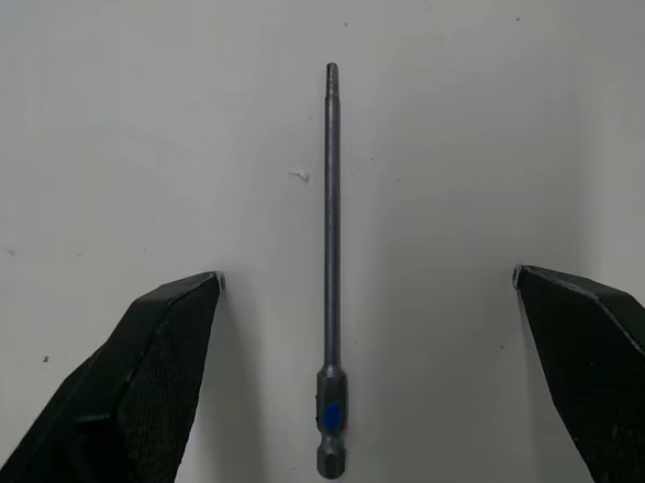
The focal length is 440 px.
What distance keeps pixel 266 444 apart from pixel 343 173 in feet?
0.221

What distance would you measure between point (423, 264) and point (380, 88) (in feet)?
0.144

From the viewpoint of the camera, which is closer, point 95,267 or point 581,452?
point 581,452

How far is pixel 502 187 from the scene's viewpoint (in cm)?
10.4

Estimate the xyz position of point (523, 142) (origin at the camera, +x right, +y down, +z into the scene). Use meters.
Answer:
(0.049, -0.024, 0.104)

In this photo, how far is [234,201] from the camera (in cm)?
10.5

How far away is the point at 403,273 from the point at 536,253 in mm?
33

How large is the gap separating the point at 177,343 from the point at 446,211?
0.067 meters

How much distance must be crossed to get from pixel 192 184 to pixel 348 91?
0.045 metres

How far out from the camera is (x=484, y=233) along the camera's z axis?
0.103 metres

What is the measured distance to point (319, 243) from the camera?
10.4 centimetres

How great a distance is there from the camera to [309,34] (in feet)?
0.345

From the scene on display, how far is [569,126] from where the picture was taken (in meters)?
0.104

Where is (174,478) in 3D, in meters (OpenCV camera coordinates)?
(-0.025, 0.041, 0.073)

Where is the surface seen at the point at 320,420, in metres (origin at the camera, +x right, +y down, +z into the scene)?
(0.000, 0.042, 0.099)

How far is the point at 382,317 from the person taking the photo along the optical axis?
10.2 cm

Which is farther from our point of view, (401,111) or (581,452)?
(401,111)

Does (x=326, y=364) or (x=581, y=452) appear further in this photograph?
(x=326, y=364)

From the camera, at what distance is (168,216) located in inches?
4.18

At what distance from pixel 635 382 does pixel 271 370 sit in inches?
2.83

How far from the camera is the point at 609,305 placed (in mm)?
71
